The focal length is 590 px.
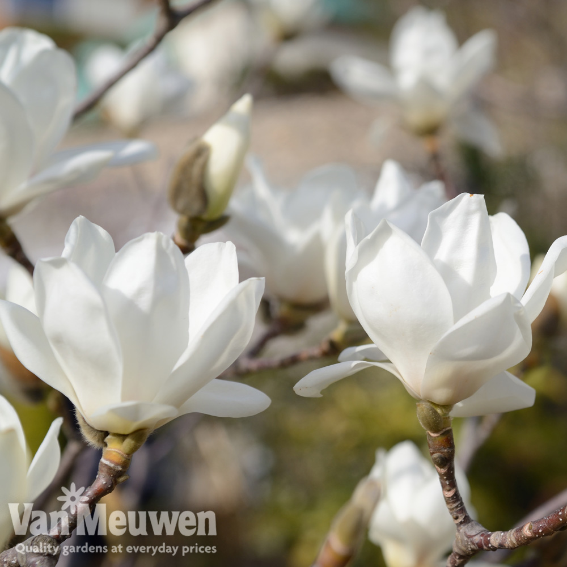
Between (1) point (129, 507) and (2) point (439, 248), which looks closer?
(2) point (439, 248)

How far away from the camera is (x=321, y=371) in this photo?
353 mm

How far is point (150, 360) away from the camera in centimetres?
32

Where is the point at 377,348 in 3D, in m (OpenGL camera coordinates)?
(0.06, -0.04, -0.39)

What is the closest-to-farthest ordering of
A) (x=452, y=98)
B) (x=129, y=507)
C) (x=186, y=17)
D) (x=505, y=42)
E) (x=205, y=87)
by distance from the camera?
(x=186, y=17) → (x=129, y=507) → (x=452, y=98) → (x=505, y=42) → (x=205, y=87)

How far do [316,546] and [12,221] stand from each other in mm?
1705

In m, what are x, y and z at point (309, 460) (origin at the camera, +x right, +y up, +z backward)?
(0.10, -0.66, -2.21)

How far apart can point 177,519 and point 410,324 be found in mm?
233

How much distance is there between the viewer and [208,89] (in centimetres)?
572

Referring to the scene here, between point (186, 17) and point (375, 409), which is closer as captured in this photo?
point (186, 17)

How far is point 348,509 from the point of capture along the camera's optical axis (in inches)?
18.4

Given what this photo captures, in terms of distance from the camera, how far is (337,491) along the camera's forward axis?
2.04 meters

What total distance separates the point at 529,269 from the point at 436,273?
8cm

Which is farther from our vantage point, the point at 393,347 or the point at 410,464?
the point at 410,464

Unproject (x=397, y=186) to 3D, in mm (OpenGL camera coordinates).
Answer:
(111, 94, -572)

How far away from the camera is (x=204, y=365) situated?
310 mm

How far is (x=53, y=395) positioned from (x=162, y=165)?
405cm

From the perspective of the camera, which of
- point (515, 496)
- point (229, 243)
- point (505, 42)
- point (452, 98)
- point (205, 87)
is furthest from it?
point (205, 87)

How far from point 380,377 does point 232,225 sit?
1.85 m

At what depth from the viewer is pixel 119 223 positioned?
9.88 ft

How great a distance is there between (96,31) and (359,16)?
16.4 feet

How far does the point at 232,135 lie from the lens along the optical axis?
1.69ft

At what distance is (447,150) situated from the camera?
3.63 meters
